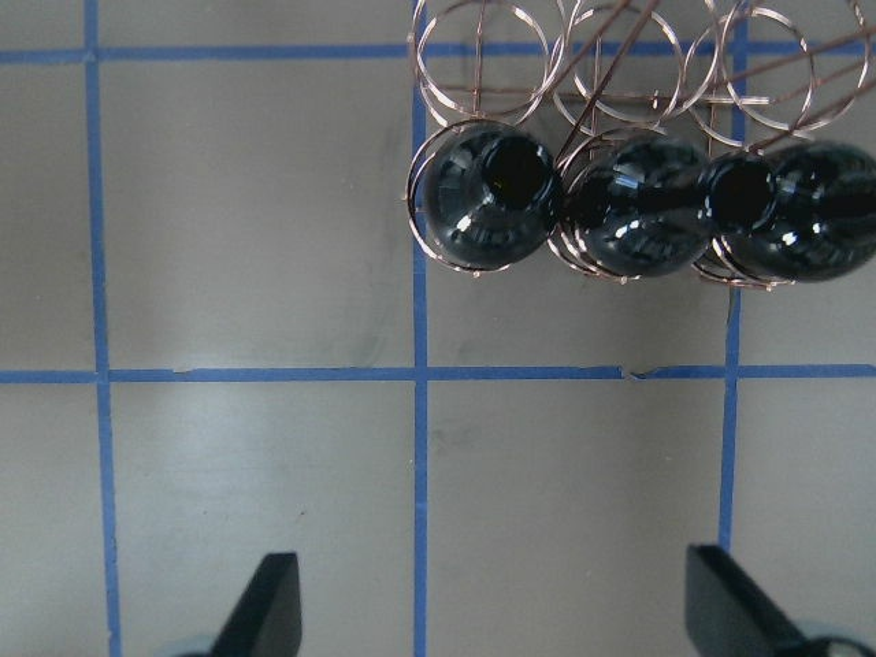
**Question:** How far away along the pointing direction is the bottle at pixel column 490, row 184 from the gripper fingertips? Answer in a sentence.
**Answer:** Only counting the approach direction, the bottle at pixel column 490, row 184 is forward of the fingertip plane by 73 millimetres.

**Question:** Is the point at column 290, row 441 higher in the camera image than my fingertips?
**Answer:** Yes.

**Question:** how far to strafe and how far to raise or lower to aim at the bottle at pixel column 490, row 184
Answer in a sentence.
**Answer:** The planar move that aligns the end effector with the bottle at pixel column 490, row 184 is 5 millimetres right and 104 millimetres up.

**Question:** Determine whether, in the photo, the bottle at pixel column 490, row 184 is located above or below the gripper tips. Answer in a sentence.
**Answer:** In the photo, the bottle at pixel column 490, row 184 is above the gripper tips.

